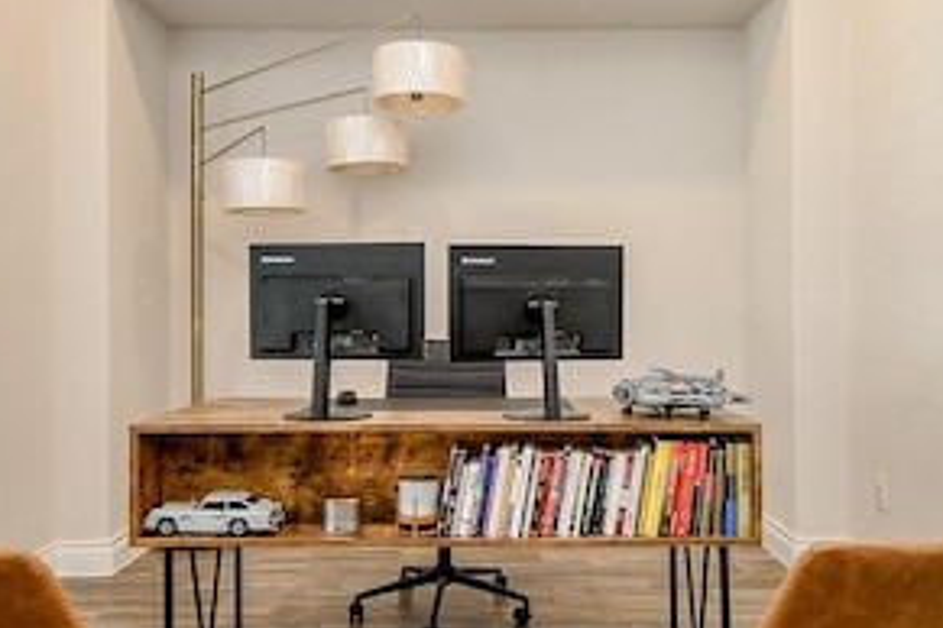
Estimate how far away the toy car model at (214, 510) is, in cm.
251.8
